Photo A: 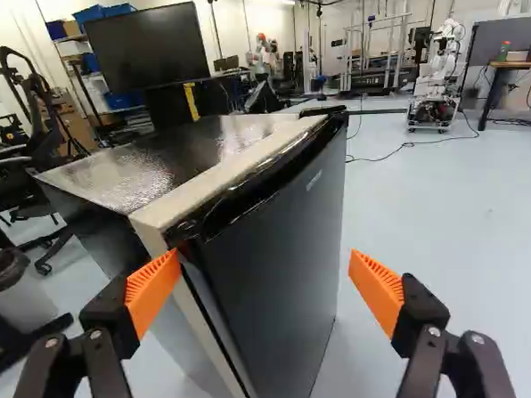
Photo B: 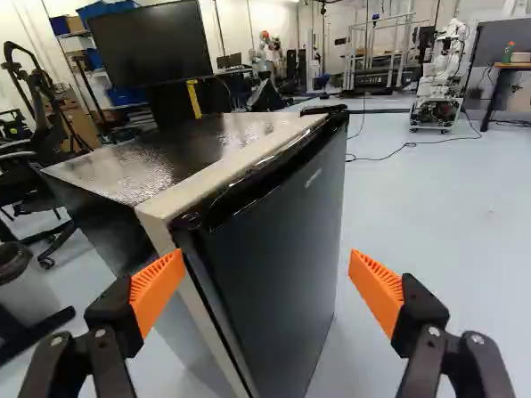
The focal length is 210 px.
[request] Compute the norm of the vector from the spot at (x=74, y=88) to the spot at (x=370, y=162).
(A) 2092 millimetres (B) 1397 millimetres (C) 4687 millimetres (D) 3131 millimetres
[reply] (C) 4687 millimetres
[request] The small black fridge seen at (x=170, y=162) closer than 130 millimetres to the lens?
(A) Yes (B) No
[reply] (B) No
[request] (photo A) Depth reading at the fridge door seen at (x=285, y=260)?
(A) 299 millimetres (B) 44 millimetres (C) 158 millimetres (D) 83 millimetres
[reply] (A) 299 millimetres
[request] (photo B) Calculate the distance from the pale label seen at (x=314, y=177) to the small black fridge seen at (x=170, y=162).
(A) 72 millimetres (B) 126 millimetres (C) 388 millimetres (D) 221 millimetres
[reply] (D) 221 millimetres
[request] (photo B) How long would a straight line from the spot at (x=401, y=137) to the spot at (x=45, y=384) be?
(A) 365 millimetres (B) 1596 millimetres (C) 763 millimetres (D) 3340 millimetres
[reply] (D) 3340 millimetres
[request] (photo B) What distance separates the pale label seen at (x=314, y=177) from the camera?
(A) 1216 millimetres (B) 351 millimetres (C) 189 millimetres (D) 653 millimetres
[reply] (B) 351 millimetres
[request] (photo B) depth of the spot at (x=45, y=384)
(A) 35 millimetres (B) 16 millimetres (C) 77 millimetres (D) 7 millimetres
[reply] (C) 77 millimetres
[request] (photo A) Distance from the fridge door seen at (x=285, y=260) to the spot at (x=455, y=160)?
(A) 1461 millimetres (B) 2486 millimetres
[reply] (B) 2486 millimetres
